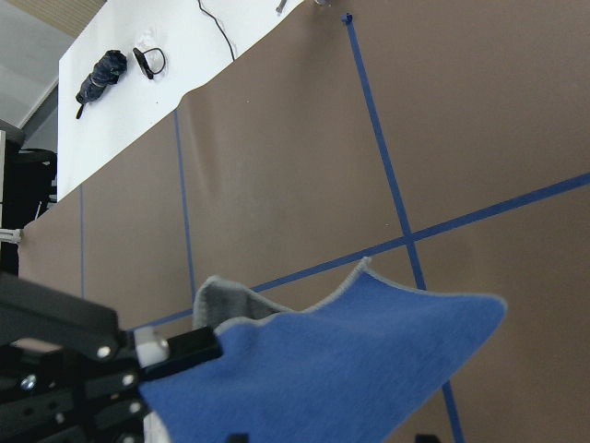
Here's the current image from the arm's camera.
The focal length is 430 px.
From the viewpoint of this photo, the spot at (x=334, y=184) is 57.7 centimeters away.
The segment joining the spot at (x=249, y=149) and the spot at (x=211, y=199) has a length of 11.4 centimeters.
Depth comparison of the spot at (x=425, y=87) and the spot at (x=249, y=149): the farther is the spot at (x=249, y=149).
